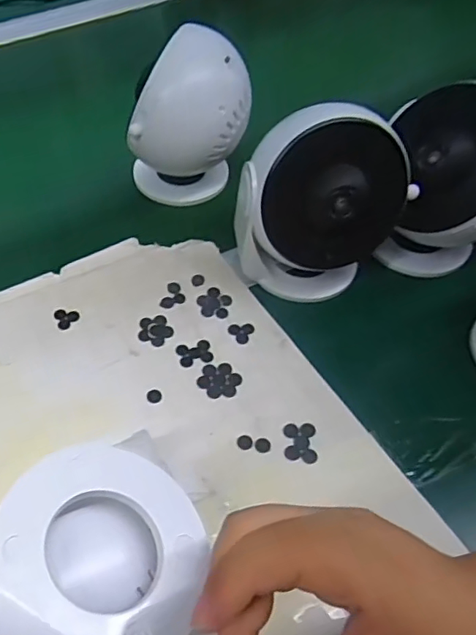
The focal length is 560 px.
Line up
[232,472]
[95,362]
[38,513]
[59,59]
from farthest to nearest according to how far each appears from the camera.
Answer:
[59,59] → [95,362] → [232,472] → [38,513]

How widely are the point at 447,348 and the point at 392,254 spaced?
9.3 centimetres

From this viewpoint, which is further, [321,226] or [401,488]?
[321,226]

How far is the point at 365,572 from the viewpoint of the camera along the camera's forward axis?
0.171 metres

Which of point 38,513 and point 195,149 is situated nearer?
point 38,513

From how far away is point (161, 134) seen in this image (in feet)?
1.479

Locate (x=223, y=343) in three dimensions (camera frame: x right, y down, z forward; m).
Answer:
(-0.013, 0.021, 0.416)

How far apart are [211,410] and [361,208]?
16.8cm

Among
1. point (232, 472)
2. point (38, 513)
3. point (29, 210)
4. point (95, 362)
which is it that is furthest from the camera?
point (29, 210)

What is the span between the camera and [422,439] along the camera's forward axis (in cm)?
38.7

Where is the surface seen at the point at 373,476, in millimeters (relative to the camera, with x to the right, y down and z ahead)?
(85, 104, 368)

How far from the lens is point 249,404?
0.385 meters

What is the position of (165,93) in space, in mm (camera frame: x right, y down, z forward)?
(-57, -164, 436)

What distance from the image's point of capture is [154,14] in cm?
106.0

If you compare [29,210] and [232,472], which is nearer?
[232,472]

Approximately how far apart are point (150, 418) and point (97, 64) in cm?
97.4

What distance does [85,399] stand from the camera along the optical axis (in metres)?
0.375

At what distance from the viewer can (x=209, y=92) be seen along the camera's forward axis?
44.5cm

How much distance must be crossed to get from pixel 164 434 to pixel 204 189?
9.83 inches

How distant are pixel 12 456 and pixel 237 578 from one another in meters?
0.237

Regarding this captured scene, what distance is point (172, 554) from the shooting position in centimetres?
21.1

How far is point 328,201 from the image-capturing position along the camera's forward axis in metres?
0.390

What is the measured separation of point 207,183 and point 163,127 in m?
0.088
